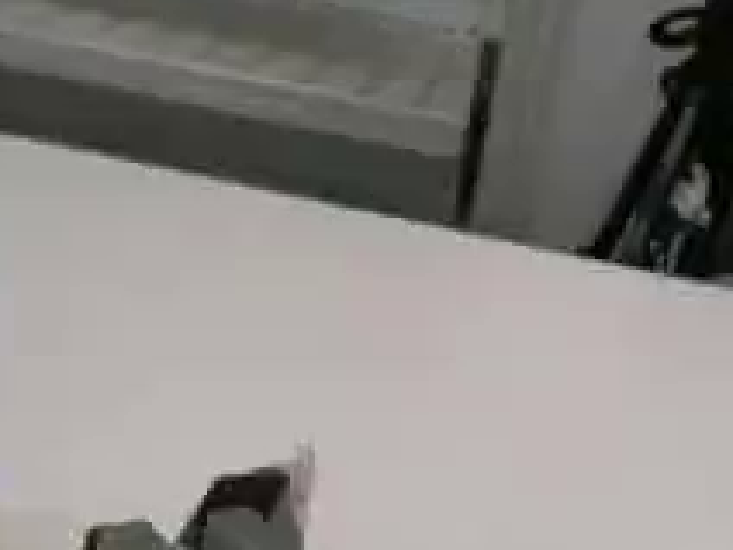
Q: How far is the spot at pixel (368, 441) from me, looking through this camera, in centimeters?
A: 45.1 cm.
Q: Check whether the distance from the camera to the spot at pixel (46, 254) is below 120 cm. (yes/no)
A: Yes.
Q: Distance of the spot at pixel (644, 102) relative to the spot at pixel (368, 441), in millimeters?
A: 1175 mm.
